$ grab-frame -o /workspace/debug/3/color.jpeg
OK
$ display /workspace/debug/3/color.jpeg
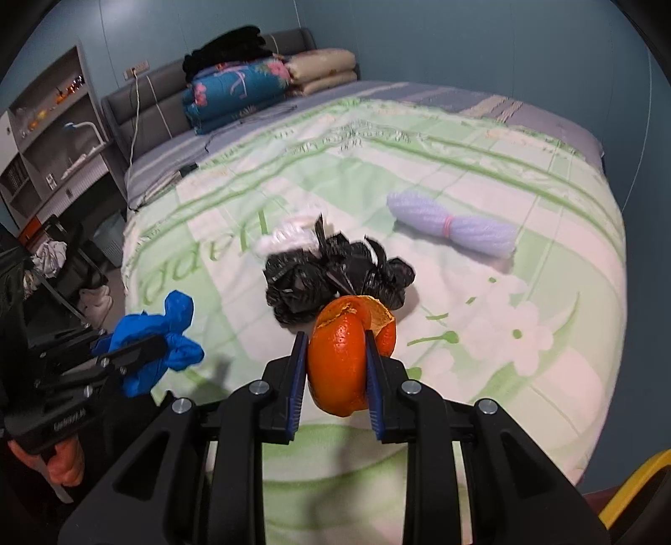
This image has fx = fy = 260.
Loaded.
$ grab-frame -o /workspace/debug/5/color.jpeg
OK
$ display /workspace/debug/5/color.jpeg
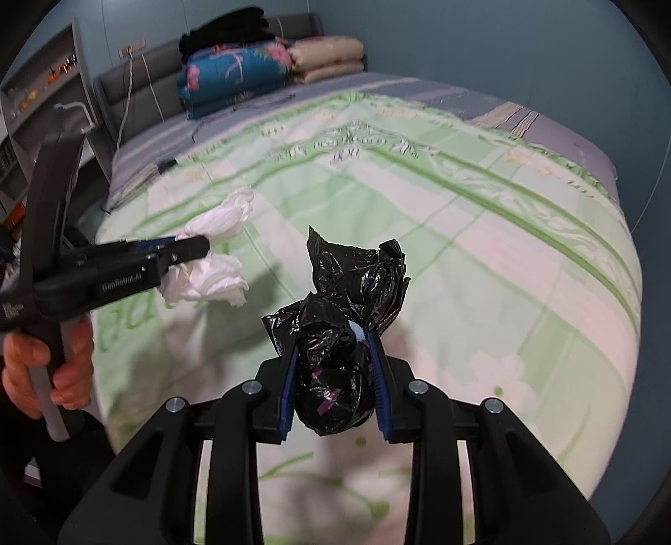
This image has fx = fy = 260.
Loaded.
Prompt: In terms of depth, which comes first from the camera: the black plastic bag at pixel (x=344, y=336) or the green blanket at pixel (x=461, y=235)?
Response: black plastic bag

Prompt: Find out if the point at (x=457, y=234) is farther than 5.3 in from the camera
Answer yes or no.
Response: Yes

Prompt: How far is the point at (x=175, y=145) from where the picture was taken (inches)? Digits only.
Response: 32.0

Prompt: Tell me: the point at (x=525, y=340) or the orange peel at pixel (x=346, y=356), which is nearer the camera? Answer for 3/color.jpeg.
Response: orange peel at pixel (x=346, y=356)

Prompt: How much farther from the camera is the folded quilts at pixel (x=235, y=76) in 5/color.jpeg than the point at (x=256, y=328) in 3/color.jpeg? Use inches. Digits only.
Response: 28.4

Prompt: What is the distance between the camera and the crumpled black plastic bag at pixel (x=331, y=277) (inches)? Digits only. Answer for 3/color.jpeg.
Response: 7.6

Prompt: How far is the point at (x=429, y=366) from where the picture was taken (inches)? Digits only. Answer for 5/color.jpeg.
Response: 7.2

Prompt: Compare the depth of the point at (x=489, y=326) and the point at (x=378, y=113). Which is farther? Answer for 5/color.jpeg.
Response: point at (x=378, y=113)

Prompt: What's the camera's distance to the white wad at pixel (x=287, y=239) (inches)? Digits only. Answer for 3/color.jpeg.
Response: 9.7

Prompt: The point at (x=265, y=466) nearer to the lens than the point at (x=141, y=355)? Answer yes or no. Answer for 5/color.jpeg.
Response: Yes

